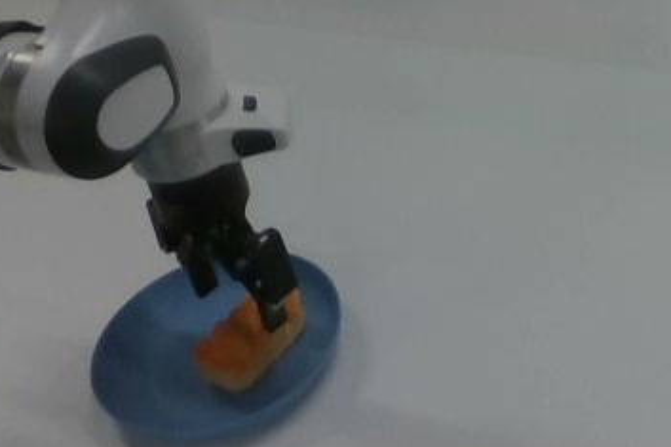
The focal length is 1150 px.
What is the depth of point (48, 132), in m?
0.75
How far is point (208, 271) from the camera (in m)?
1.02
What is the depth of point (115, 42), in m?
0.78
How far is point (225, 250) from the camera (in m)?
0.94
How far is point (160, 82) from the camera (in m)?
0.80
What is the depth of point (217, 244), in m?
0.94
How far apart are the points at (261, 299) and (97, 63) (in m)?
0.27
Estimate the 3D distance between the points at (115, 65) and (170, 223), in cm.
19.0
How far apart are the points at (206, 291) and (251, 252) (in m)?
0.14
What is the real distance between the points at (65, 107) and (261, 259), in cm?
22.8
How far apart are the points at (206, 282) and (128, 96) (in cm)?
30.0
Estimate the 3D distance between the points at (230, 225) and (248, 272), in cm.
4.8
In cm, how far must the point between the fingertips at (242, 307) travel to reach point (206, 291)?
4.3
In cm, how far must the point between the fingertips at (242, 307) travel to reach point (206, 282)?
4.4
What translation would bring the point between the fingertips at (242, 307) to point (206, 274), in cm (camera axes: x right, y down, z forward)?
-3.5, -2.6, 1.6
